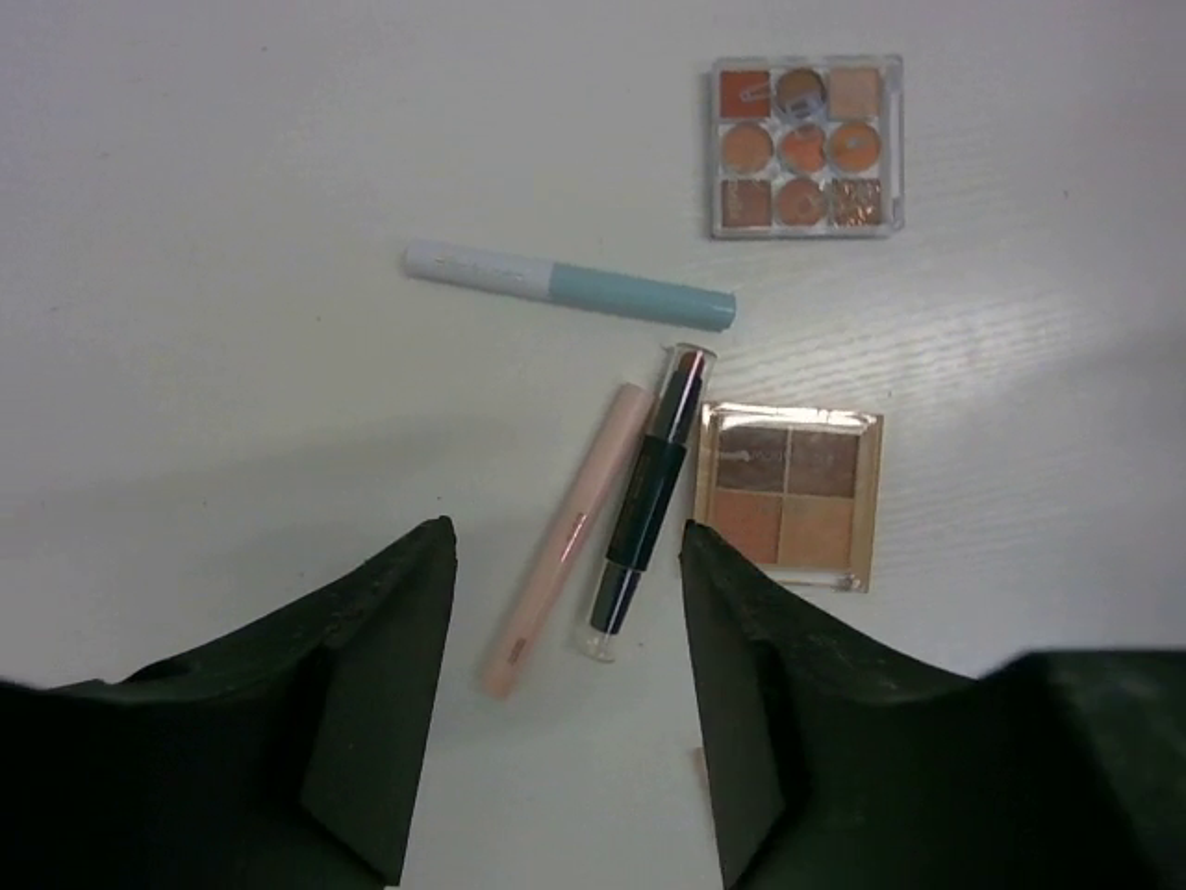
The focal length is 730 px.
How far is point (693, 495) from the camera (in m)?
0.277
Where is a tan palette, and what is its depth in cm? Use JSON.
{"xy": [790, 492], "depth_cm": 27.4}
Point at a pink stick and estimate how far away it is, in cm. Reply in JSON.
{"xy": [566, 538], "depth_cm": 27.6}
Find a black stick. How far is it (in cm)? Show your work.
Pixel: (645, 501)
Edge pixels: (594, 656), (696, 350)
Size in the image = √((696 − 594)² + (656 − 350)²) = 323 px
Actual size ≈ 12.2 cm
Distance from the camera = focal length × actual size ÷ size in the image = 730 × 12.2 ÷ 323 = 27.6 cm
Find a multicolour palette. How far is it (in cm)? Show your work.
Pixel: (805, 145)
Edge pixels: (712, 147), (901, 147)
Size in the image = 901 − 712 = 189 px
Actual size ≈ 7.2 cm
Distance from the camera = focal length × actual size ÷ size in the image = 730 × 7.2 ÷ 189 = 27.8 cm
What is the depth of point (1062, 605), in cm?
27.5
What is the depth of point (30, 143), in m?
0.281
